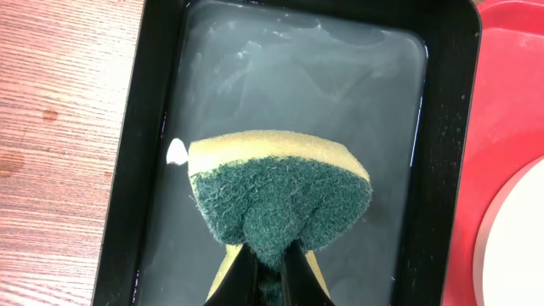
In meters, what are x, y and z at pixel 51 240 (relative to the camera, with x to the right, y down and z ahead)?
(-0.150, 0.059, 0.185)

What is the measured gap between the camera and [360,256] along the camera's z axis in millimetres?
186

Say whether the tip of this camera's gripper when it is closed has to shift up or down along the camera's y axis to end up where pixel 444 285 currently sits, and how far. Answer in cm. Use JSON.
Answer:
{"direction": "down", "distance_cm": 3.8}

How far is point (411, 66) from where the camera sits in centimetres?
19.0

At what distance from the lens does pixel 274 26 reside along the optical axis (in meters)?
0.19

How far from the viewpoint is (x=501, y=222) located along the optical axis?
7.31 inches

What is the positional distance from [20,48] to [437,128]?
0.28 metres

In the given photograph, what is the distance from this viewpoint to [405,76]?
0.19m

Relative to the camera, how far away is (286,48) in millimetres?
188

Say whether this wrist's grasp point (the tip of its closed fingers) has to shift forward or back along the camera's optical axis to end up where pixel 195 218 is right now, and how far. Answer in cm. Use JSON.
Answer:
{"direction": "forward", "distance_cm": 8.9}

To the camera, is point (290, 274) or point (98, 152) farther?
point (98, 152)

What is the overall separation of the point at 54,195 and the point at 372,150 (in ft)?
0.72

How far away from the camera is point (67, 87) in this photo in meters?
0.19

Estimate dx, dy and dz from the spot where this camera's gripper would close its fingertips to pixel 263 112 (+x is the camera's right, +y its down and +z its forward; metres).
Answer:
(-0.005, -0.061, 0.092)

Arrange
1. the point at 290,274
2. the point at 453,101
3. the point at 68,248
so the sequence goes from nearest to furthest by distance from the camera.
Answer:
1. the point at 290,274
2. the point at 453,101
3. the point at 68,248

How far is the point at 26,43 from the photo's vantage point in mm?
188

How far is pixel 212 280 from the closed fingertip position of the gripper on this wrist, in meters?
0.11

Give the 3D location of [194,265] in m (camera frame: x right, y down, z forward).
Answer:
(-0.053, 0.075, 0.184)

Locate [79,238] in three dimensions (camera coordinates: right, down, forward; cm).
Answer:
(-13.1, 5.8, 18.5)

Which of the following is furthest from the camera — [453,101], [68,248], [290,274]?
[68,248]

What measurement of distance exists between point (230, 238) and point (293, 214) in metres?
0.02

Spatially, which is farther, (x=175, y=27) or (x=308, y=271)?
(x=175, y=27)

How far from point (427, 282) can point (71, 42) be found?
0.28 meters

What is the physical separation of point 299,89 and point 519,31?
15.9cm

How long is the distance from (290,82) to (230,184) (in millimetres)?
126

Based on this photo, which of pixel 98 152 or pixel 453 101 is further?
pixel 98 152

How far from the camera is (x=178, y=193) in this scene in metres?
0.18
